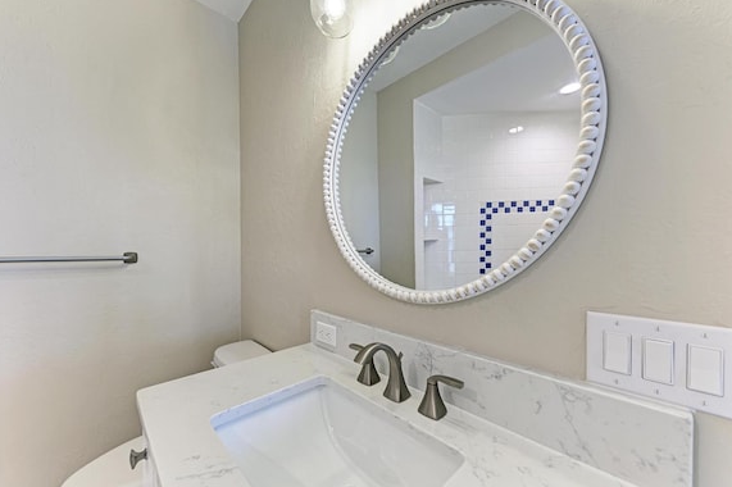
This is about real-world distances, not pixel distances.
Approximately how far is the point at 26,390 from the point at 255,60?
4.81 feet

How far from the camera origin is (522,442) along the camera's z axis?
56cm

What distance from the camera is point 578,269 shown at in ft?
1.74

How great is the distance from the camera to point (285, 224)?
1.18 metres

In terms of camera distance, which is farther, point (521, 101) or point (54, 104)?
point (54, 104)

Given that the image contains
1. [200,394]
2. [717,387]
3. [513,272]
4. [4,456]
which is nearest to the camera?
[717,387]

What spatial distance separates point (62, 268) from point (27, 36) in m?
0.76

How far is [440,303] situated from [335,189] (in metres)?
0.48

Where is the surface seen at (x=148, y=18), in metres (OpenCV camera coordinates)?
(-0.87, -0.89, 1.24)

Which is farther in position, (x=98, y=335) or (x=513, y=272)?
(x=98, y=335)

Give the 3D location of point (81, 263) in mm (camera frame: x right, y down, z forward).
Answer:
(-1005, 70, 1079)

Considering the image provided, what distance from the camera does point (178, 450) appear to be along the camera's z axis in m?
0.51

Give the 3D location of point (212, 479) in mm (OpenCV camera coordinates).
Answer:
(-227, 347, 454)

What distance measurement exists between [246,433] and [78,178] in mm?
1065

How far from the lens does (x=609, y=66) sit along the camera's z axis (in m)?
0.50

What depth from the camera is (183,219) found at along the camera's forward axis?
52.2 inches

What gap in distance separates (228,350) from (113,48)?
48.6 inches

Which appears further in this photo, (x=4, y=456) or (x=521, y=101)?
(x=4, y=456)

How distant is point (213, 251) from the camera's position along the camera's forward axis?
1.42 metres

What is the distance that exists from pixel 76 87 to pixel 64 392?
3.48 feet

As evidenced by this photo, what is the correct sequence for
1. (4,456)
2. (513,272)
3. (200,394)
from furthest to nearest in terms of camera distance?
(4,456) → (200,394) → (513,272)

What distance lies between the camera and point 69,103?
106cm

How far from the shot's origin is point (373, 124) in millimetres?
892
